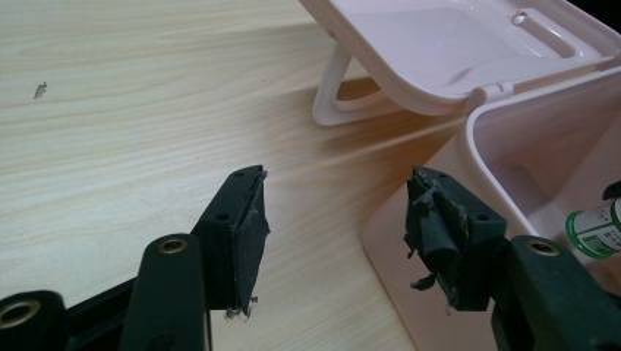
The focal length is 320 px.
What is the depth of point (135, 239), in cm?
19.6
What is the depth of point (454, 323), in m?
0.164
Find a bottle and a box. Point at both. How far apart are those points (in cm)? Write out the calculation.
Bottle: at (598, 231), depth ≈ 23.0 cm
Box: at (426, 247), depth ≈ 8.1 cm
Gap across the image ≈ 18.2 cm
Depth gap = 23.0 − 8.1 = 14.9 cm
Straight-line distance = √(gap across the image² + depth gap²) = √(18.2² + 14.9²) = 23.5 cm
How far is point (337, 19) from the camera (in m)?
0.176
